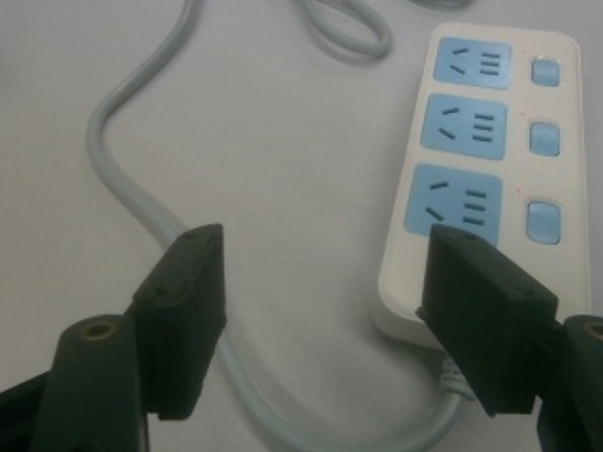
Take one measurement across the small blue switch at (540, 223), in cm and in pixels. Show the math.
True span ≈ 1.2 cm
Opposite edges: (526, 223), (558, 223)
Apparent span = 558 - 526 = 32 px
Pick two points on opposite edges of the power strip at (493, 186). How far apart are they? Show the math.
True span ≈ 7.2 cm
Opposite edges: (400, 186), (585, 186)
Apparent span = 585 - 400 = 185 px
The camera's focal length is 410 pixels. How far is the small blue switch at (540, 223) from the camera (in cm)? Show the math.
Depth = focal length × true span / apparent span = 410 × 1.2 / 32 = 15.4 cm
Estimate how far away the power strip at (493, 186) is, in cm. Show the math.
Depth = focal length × true span / apparent span = 410 × 7.2 / 185 = 16.0 cm
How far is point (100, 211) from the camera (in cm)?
20.7
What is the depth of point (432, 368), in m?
0.159
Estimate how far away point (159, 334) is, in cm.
7.0
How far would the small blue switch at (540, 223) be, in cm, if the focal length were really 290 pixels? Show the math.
Depth = focal length × true span / apparent span = 290 × 1.2 / 32 = 10.9 cm
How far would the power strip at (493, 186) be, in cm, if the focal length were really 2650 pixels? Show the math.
Depth = focal length × true span / apparent span = 2650 × 7.2 / 185 = 103.1 cm
